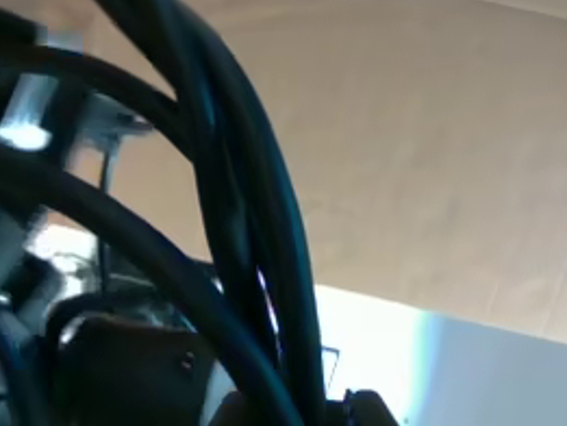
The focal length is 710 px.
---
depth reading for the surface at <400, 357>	3811 mm
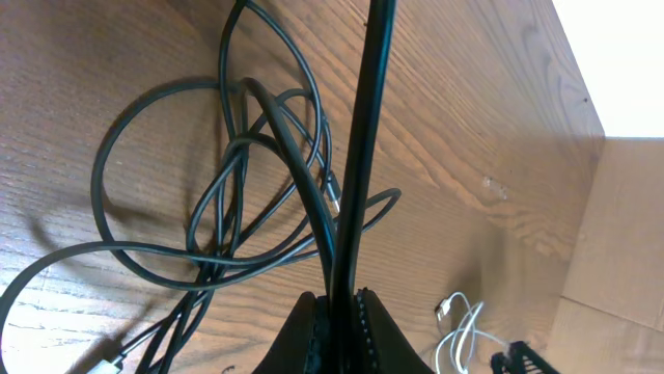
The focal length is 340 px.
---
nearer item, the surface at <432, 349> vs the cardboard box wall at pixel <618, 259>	the surface at <432, 349>
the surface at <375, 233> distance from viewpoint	329 mm
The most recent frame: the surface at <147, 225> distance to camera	196 mm
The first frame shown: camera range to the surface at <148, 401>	248 mm
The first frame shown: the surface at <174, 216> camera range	940 mm
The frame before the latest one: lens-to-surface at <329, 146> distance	890 mm
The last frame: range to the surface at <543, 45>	515 mm
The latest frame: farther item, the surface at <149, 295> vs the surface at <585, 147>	the surface at <585, 147>
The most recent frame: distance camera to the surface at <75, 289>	178 mm
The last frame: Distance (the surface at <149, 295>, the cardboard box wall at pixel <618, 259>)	922 mm
